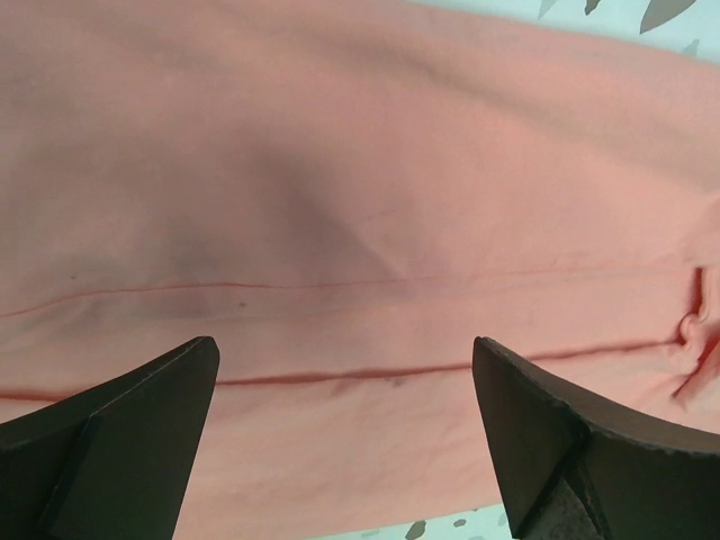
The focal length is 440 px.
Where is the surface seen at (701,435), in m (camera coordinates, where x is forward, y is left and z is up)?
(0.070, -0.054, -0.026)

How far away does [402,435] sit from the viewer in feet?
0.729

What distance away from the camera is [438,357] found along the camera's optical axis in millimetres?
210

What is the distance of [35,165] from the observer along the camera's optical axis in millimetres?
136

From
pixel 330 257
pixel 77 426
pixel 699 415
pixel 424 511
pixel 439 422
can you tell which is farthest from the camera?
pixel 699 415

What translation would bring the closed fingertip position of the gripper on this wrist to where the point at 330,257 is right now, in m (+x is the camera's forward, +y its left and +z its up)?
(0.028, 0.007, 0.031)

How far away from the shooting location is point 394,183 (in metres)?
0.172

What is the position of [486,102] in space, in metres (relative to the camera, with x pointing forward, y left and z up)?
(0.171, -0.047, 0.067)

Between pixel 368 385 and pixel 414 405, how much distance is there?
0.029 meters

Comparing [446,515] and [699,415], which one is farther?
[699,415]

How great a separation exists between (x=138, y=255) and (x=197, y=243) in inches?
0.80

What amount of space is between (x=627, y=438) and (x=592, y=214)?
0.162 metres

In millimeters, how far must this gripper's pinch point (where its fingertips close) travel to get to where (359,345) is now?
48

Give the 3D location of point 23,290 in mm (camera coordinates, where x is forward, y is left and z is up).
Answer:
(149, 118, -6)

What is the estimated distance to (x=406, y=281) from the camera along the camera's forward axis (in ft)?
0.623

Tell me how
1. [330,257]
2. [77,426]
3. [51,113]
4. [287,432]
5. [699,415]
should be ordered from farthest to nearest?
[699,415] > [287,432] > [330,257] > [51,113] > [77,426]

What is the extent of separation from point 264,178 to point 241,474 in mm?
137

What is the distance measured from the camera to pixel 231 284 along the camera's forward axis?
0.552ft

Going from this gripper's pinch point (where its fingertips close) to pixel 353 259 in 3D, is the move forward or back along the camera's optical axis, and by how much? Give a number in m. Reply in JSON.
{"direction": "forward", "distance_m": 0.031}

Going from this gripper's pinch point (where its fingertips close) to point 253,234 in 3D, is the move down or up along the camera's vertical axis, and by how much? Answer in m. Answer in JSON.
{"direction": "up", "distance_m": 0.039}

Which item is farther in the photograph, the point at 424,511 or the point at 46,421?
the point at 424,511

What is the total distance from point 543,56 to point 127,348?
197mm

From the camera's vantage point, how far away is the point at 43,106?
0.431 feet

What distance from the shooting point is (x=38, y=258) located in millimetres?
146

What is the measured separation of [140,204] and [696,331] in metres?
0.298

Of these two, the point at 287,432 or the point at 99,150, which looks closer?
the point at 99,150

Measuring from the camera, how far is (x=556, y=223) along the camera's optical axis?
20.1cm
